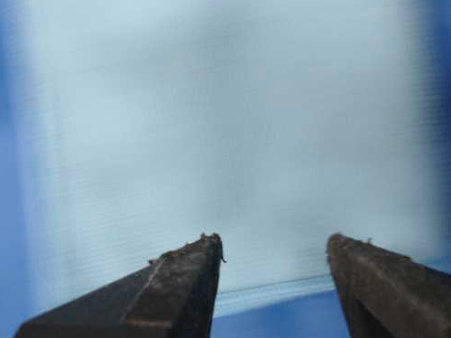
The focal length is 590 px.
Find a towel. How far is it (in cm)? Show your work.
Position in the image: (237, 130)
Endpoints: (23, 153), (435, 153)
Size in the image = 435 - 23 = 412 px
Actual size ≈ 14.4 cm
Distance = focal length · actual size / size in the image = 590 · 14.4 / 412 = 20.6 cm
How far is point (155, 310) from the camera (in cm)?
9.1
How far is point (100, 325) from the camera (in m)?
0.084
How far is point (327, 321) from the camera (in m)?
0.198
